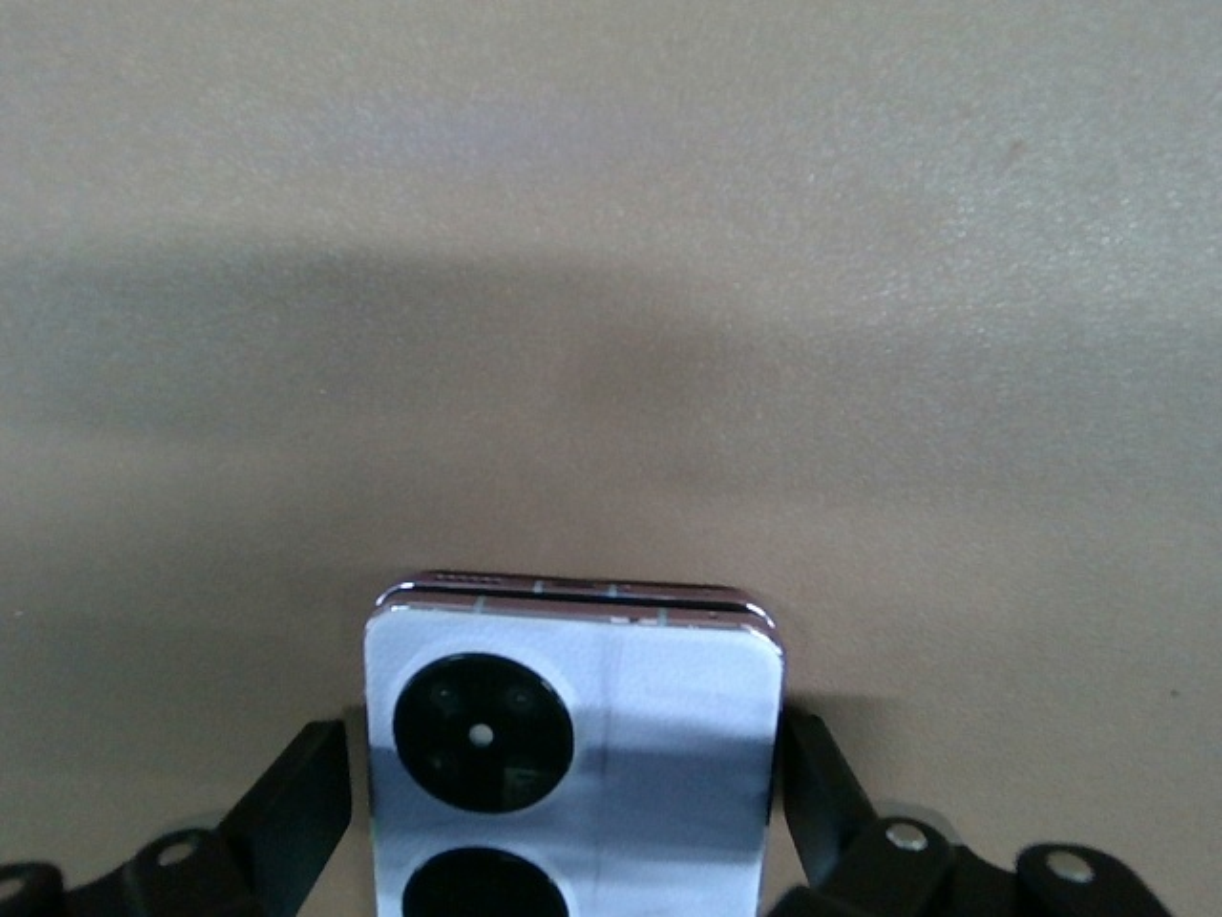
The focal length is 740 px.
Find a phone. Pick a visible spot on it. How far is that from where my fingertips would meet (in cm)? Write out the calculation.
Where the fingertips would meet: pixel (567, 730), depth ≈ 16.4 cm
Phone: pixel (575, 730), depth ≈ 12.8 cm
Ahead = object depth - fingertip depth = 12.8 - 16.4 = -3.6 cm
Right of the fingertips ≈ 0.4 cm
Down from the fingertips ≈ -1.3 cm
Straight-line distance = sqrt(ahead^2 + right^2 + down^2) = sqrt((-3.6)^2 + 0.4^2 + (-1.3)^2) = 3.8 cm
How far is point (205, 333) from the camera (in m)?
0.133
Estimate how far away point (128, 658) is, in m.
0.150
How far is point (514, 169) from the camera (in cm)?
12.3
